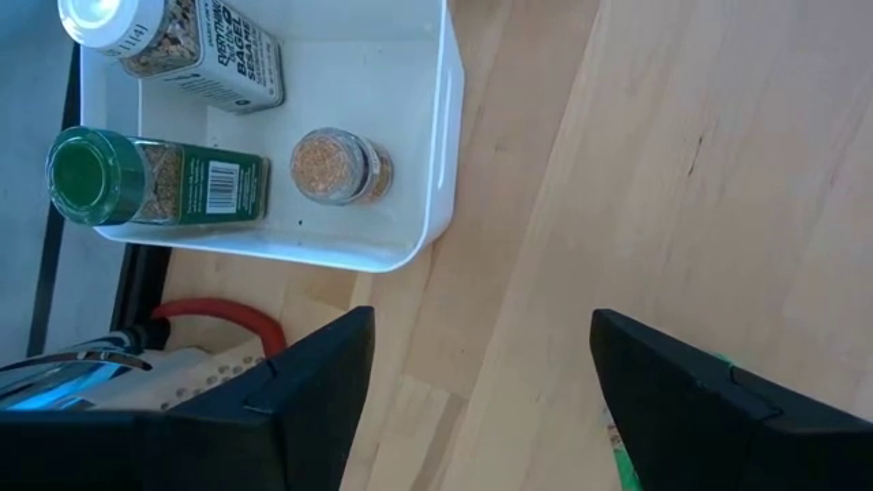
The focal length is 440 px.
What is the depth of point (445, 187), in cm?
23.3
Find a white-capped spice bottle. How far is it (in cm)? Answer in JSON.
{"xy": [186, 42], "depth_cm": 21.0}
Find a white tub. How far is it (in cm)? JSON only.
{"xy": [371, 59], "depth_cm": 27.4}
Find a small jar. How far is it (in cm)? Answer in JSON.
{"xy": [341, 164], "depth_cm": 21.9}
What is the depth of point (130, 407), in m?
0.216
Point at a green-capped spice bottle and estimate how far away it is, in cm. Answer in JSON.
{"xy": [126, 179], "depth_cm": 19.4}
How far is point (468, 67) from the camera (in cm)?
26.5
